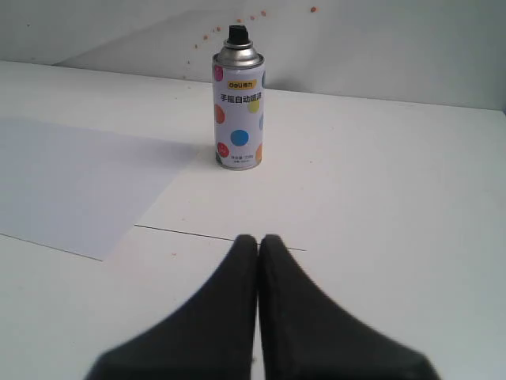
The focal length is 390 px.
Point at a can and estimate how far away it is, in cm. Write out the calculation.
Pixel: (238, 65)
Edges: (238, 25), (238, 169)
Size in the image = 169 − 25 = 144 px
Actual size ≈ 16.4 cm
Depth = focal length × actual size / size in the image = 390 × 16.4 / 144 = 44.4 cm
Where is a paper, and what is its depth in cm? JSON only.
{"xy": [77, 186], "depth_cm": 44.3}
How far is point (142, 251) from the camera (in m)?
0.362
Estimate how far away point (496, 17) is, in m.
0.571
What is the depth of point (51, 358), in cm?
27.6
